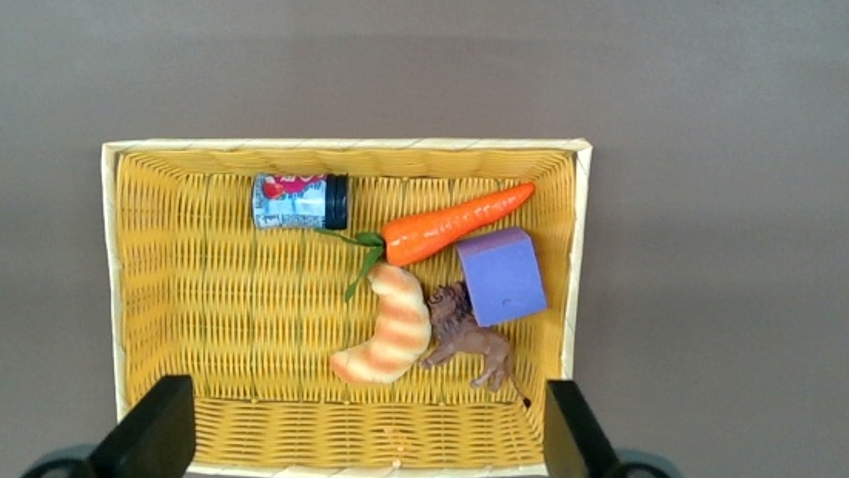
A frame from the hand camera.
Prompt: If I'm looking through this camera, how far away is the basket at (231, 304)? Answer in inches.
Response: 21.7 inches

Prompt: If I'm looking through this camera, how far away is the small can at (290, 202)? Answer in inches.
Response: 19.4 inches

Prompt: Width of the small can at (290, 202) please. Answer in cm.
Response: 4.2 centimetres

